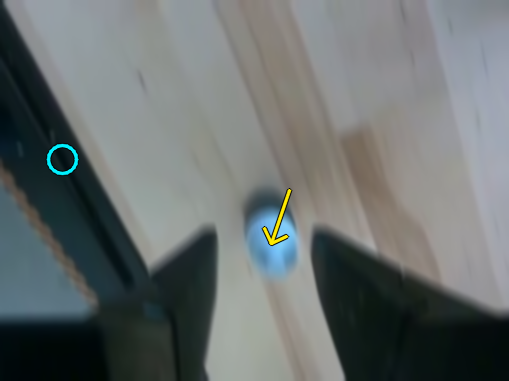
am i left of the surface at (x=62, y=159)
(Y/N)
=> N
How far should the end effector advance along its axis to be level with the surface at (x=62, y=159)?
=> 4.0 centimeters
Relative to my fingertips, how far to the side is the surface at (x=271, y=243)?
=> left 0.1 centimeters
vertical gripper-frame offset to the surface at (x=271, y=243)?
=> up 0.5 centimeters
